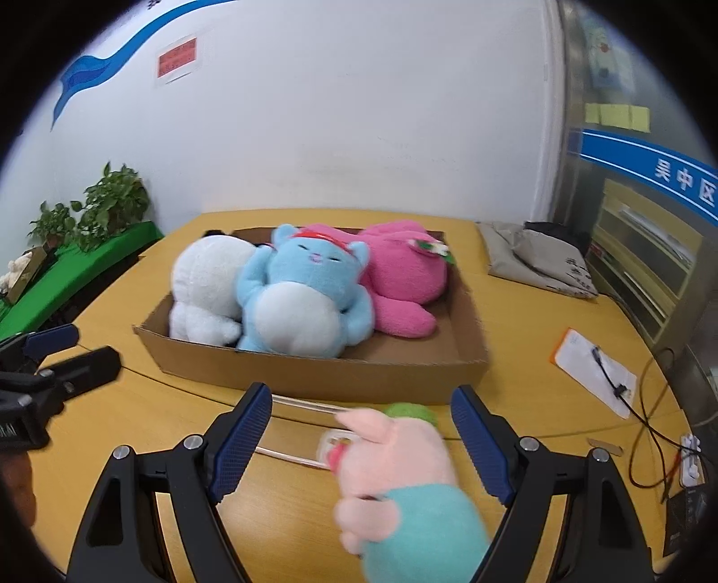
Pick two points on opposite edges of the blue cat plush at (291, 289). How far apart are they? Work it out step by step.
Physical size: about 17.2 cm
Edge pixels: (236, 285), (369, 295)
Size in pixels = sqrt((369 - 236)^2 + (295 - 285)^2) = 133 px
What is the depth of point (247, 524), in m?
0.184
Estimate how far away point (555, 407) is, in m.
0.284
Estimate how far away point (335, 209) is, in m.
0.916
